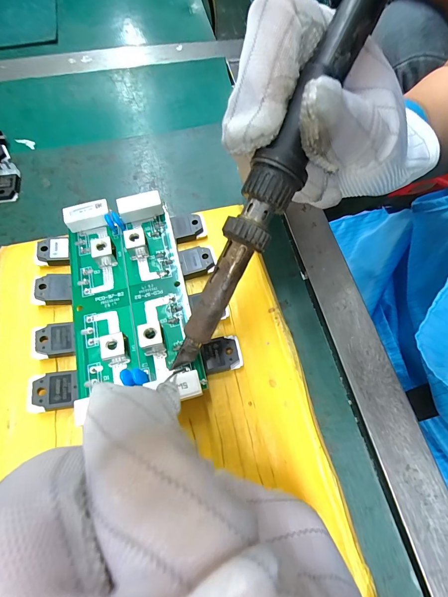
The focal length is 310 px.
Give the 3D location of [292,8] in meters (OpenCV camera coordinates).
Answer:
(0.023, -0.098, 0.104)

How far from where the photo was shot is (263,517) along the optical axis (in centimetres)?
7.9

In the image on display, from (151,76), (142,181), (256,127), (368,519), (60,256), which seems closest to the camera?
(256,127)

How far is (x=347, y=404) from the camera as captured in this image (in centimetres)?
15.3

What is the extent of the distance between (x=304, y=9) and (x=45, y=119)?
8.26 inches

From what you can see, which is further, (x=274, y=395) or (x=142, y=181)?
(x=142, y=181)

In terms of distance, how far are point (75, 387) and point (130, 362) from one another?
0.083 ft

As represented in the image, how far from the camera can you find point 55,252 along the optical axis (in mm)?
159

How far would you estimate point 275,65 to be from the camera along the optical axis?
4.20 inches

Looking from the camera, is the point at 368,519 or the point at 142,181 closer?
the point at 368,519

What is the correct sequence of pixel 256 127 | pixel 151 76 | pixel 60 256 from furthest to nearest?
pixel 151 76
pixel 60 256
pixel 256 127

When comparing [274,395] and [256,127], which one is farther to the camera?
[274,395]

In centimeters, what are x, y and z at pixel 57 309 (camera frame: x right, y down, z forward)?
(-8.3, 0.6, 15.3)

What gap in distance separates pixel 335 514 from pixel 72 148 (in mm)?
262

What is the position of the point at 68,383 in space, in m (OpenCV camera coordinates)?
(-0.067, 0.037, 0.132)

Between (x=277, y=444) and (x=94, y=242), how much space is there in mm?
125

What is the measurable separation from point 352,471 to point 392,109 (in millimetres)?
156

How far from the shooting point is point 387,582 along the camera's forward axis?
122 mm

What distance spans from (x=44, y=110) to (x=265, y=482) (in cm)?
29.0

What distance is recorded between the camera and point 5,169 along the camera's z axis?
202mm

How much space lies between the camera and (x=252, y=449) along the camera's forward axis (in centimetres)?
12.8

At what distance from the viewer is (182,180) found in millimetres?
209

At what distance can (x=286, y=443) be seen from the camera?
130mm
